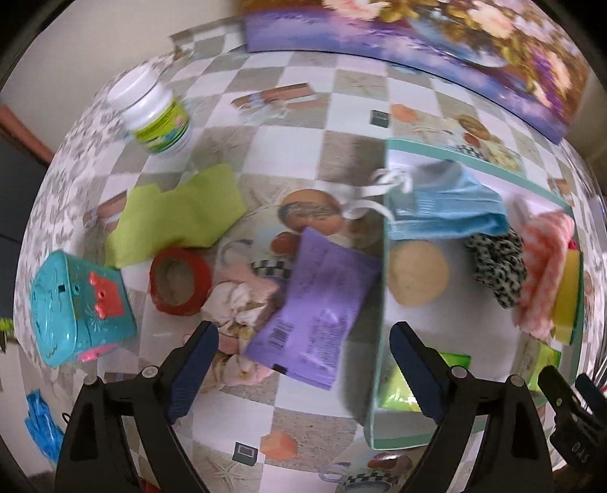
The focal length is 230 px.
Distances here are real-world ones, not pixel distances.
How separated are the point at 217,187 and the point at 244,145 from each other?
5.3 centimetres

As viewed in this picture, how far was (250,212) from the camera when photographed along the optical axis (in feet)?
0.610

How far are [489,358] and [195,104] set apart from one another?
0.426 meters

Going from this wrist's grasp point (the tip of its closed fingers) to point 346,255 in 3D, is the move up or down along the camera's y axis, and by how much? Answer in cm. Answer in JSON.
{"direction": "up", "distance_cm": 3.9}

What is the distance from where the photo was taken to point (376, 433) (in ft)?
0.458

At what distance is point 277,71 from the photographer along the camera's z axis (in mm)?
229

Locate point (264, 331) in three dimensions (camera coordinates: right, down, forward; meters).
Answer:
(-0.023, 0.044, 0.139)

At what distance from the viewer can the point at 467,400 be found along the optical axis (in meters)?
0.051

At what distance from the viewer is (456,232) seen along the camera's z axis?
5.12 inches

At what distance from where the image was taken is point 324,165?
192 millimetres

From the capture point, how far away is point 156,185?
0.199m

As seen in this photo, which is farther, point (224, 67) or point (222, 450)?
point (224, 67)

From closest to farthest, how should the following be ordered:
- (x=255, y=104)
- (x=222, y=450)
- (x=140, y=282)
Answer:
(x=222, y=450)
(x=140, y=282)
(x=255, y=104)

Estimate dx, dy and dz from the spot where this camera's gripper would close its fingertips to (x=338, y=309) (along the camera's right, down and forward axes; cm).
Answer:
(2.5, -0.2, 2.2)

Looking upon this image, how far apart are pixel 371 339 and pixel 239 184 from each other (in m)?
0.166

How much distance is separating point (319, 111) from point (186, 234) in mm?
178

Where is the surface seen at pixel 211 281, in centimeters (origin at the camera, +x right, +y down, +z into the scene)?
(-7.2, 1.7, 17.4)

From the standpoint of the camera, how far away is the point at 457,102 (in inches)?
8.11

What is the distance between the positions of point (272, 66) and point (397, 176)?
248 mm

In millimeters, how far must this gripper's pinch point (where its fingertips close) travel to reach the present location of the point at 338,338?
36

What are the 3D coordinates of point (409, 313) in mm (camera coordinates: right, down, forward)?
(79, 40, 158)

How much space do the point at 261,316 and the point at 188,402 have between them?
0.084 m

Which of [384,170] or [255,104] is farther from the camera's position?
[255,104]

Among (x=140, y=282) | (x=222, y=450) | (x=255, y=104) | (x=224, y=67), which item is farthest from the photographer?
(x=224, y=67)

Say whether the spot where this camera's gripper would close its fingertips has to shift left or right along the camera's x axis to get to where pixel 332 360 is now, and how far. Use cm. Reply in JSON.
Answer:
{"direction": "right", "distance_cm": 2.0}

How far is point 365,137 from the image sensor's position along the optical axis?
19.6cm

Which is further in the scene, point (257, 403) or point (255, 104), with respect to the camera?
point (255, 104)
